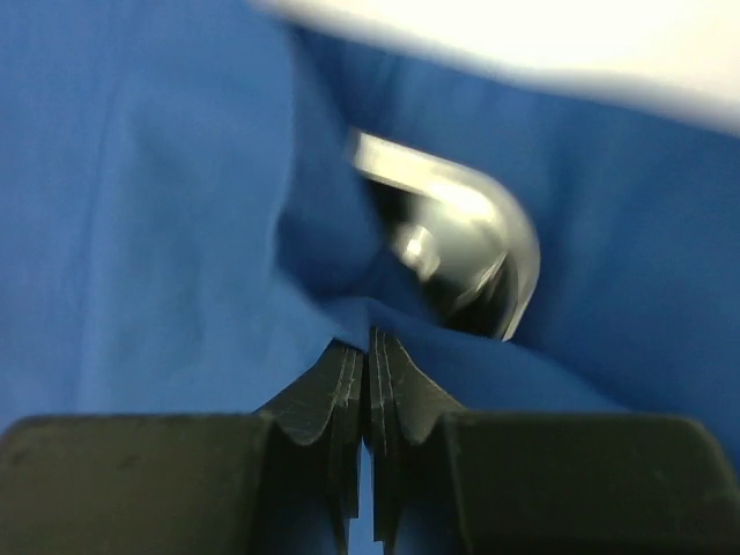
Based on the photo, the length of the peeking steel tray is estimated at 8.1 centimeters.
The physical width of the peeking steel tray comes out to 4.8 centimeters.
